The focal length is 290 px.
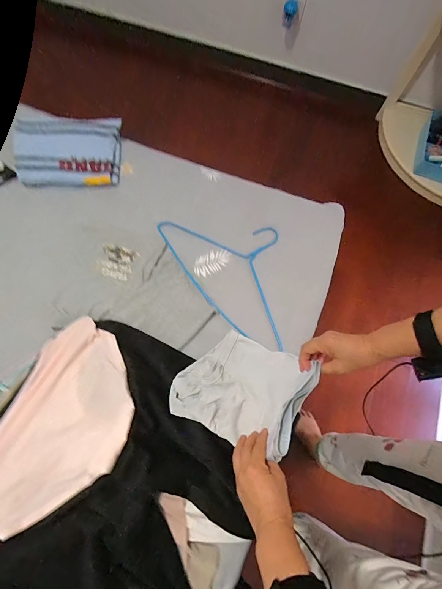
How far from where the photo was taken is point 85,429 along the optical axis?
534mm

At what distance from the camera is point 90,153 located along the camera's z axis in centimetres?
73.9

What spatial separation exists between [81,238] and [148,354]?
0.357 meters

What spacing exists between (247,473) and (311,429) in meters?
0.693

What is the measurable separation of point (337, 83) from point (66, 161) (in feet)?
5.359

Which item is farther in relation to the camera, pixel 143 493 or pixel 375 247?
pixel 375 247

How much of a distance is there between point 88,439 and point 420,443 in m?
0.603

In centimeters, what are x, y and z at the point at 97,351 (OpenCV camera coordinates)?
(-24.5, 11.3, 58.4)

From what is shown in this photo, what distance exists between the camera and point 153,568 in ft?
1.600

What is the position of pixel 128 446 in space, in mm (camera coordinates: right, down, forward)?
(-167, 275, 530)

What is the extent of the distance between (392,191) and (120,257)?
4.667ft

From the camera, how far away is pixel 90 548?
1.597 feet

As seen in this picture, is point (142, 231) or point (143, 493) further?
point (142, 231)

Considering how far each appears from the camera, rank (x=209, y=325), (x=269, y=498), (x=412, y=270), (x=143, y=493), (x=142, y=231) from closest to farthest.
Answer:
(x=269, y=498)
(x=143, y=493)
(x=209, y=325)
(x=142, y=231)
(x=412, y=270)

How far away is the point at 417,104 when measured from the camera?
160.1cm

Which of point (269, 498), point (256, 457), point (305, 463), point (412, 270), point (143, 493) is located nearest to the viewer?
point (269, 498)

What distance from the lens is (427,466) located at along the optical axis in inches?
19.23

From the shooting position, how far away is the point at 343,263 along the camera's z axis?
5.477 ft

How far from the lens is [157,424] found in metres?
0.556

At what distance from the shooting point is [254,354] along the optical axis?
1.943ft

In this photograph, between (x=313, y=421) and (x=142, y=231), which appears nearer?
(x=142, y=231)

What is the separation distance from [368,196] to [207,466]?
1.536 meters

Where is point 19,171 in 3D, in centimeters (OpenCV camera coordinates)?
(-49.5, -30.2, 72.2)
